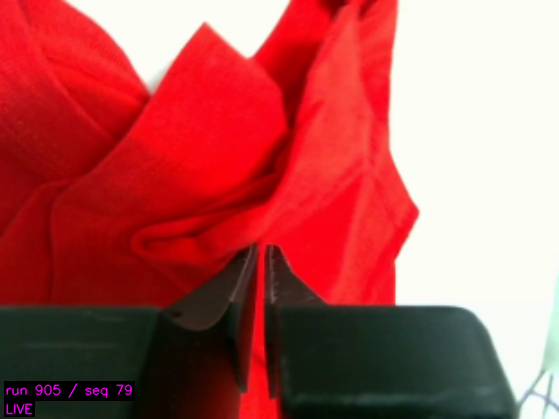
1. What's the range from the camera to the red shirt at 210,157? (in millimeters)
approx. 141mm
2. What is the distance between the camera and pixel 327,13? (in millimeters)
approx. 164mm
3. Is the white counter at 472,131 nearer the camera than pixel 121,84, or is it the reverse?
pixel 121,84
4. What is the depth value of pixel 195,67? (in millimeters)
approx. 132mm
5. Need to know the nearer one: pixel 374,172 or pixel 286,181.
pixel 286,181
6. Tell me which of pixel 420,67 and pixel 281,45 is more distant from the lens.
pixel 420,67
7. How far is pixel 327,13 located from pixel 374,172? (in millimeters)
approx. 91mm
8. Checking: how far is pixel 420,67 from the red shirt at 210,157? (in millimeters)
approx. 163mm
